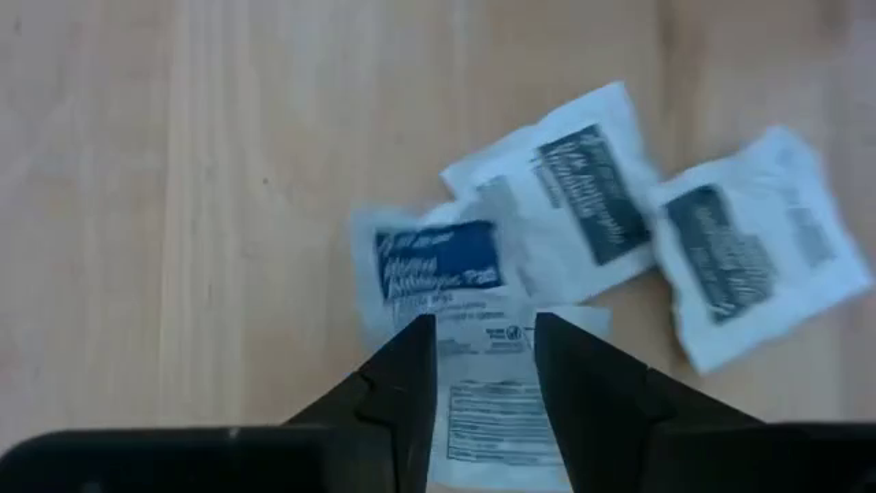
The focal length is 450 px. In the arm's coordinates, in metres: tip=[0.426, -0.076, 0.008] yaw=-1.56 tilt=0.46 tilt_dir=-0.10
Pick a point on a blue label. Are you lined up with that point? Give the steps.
Blue label: at (433, 259)
Where the gripper would land: (479, 326)
Error right in the image ≈ -0.013 m
Error up in the image ≈ 0.018 m
Image right, in the arm's axes = (cos(yaw), sin(yaw)) = (cos(-1.56), sin(-1.56)) = (0.011, -1.000)
Image up, in the arm's axes = (-sin(yaw), cos(yaw)) = (1.000, 0.011)
Move = error right · image right + error up · image up = -0.013 · (0.011, -1.000) + 0.018 · (1.000, 0.011) = (0.018, 0.013) m
New position = tip + move = (0.426, -0.076) + (0.018, 0.013) = (0.444, -0.063) m
Distance to move = √(0.018² + 0.013²) = 0.022 m
Lined up (within 0.02 m)? 0.022 ≥ 0.02, so no
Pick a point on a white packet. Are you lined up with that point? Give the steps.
White packet: at (761, 262)
Where the gripper would land: (479, 326)
Error right in the image ≈ 0.076 m
Error up in the image ≈ 0.017 m
Image right, in the arm's axes = (cos(yaw), sin(yaw)) = (cos(-1.56), sin(-1.56)) = (0.011, -1.000)
Image up, in the arm's axes = (-sin(yaw), cos(yaw)) = (1.000, 0.011)
Move = error right · image right + error up · image up = 0.076 · (0.011, -1.000) + 0.017 · (1.000, 0.011) = (0.018, -0.076) m
New position = tip + move = (0.426, -0.076) + (0.018, -0.076) = (0.444, -0.152) m
Distance to move = √(0.018² + (-0.076)²) = 0.078 m
Lined up (within 0.02 m)? 0.078 ≥ 0.02, so no
